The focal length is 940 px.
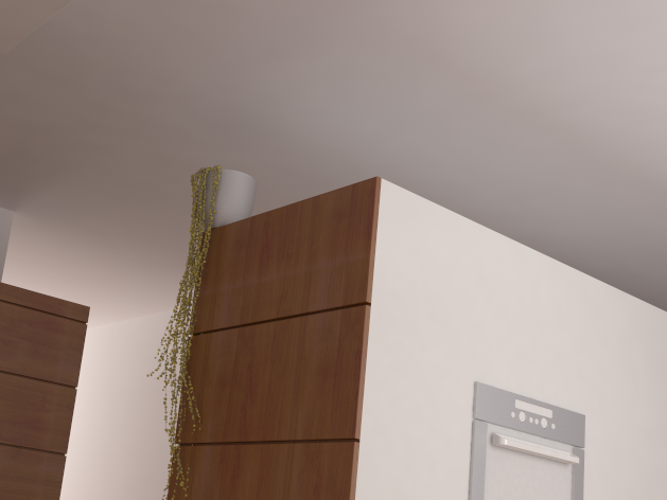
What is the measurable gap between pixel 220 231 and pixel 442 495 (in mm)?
1244

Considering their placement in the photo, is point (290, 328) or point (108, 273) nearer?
point (290, 328)

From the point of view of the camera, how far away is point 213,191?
11.3 feet

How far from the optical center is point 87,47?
3269 millimetres

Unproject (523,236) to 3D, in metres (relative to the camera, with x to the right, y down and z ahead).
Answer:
(0.92, -0.06, 4.71)

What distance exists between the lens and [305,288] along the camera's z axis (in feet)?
9.75

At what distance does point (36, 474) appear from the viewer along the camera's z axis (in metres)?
4.41

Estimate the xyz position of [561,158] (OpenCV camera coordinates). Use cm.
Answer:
(89, -36, 384)

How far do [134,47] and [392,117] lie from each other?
3.27ft

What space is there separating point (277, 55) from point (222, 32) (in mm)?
217

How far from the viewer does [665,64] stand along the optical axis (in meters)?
3.12

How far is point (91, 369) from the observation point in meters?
7.37

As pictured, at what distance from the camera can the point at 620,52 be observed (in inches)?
121

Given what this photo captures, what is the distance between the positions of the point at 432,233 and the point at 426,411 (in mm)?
564

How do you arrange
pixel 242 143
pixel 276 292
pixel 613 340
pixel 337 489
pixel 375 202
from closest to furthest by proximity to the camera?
1. pixel 337 489
2. pixel 375 202
3. pixel 276 292
4. pixel 613 340
5. pixel 242 143

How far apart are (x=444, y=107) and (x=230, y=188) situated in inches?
32.7

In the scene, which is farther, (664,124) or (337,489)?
(664,124)

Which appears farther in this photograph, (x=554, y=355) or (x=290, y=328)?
(x=554, y=355)

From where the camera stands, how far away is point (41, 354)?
4549 millimetres

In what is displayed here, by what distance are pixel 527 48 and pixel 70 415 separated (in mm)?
2853

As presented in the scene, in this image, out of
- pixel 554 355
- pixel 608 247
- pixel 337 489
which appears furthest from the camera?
pixel 608 247

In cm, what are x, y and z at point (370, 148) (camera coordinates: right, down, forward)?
(15, -41, 389)

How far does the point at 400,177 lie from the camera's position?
414 cm
